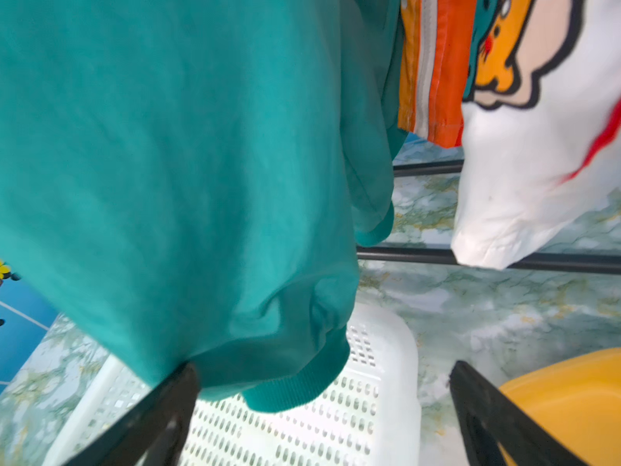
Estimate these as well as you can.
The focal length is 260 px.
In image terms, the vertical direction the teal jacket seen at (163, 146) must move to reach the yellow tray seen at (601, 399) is down.
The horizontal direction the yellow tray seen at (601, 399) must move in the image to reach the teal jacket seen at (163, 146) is left.
